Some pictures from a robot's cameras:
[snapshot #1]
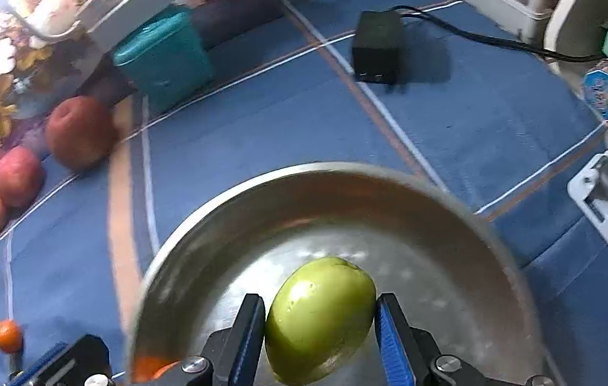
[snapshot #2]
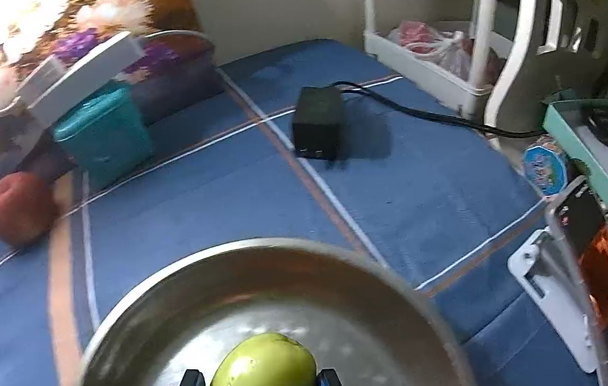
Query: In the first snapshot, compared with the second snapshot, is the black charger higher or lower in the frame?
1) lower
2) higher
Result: 2
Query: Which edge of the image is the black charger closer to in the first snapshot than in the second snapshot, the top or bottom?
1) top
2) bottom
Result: 1
